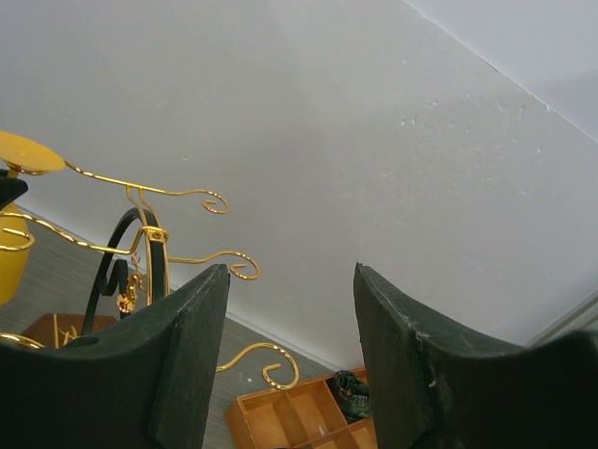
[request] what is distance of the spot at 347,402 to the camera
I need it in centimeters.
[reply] 61.7
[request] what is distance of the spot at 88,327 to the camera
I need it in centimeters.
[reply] 49.4
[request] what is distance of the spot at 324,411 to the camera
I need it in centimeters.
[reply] 63.5
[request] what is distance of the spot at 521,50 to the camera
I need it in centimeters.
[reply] 48.8
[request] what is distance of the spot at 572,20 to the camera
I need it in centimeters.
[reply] 46.9
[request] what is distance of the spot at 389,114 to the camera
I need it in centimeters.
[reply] 54.1
